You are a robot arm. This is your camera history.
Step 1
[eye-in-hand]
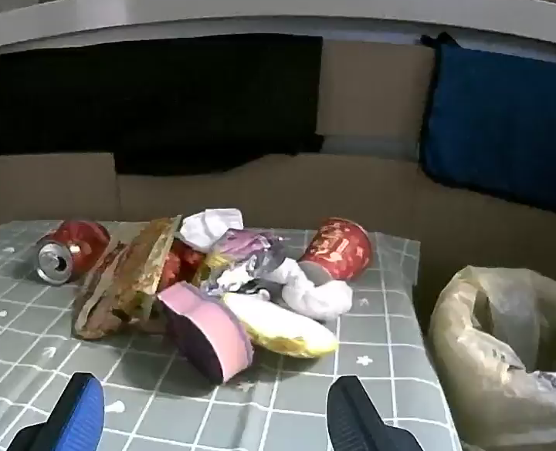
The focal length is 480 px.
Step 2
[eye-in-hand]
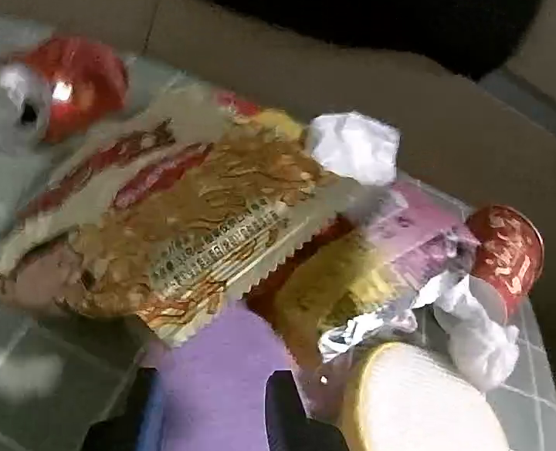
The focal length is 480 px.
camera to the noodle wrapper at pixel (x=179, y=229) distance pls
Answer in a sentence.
It's roughly 16.0cm from the lens.

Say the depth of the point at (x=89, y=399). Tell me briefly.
About 16.2cm.

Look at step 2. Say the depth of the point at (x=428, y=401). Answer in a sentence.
It's roughly 20.3cm from the lens.

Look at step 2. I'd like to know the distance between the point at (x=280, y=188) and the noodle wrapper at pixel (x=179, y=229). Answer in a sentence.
I get 3.7cm.

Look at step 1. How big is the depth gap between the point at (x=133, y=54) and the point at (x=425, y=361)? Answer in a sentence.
That's about 20.3cm.

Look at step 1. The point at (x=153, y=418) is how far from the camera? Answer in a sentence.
Its depth is about 32.7cm.

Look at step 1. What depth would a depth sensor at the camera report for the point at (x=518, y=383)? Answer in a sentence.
It's about 33.9cm away.

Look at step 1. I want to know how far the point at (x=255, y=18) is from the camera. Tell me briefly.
58.0cm.

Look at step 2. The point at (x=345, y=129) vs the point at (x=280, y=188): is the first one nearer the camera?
No.

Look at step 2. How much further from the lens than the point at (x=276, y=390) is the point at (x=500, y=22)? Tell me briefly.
by 22.0cm

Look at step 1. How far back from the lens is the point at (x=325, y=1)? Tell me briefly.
Around 53.7cm.

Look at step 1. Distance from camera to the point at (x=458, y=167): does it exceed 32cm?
Yes.

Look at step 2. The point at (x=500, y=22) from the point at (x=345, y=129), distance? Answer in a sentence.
That's roughly 20.1cm.

